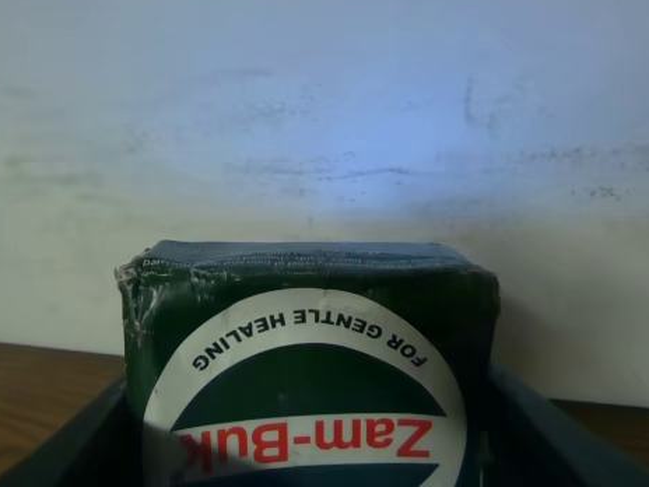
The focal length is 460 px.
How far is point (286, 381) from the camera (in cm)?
6.9
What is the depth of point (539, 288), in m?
0.170
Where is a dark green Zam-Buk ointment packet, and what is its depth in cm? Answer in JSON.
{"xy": [307, 346], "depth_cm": 6.9}
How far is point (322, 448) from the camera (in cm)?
7.0
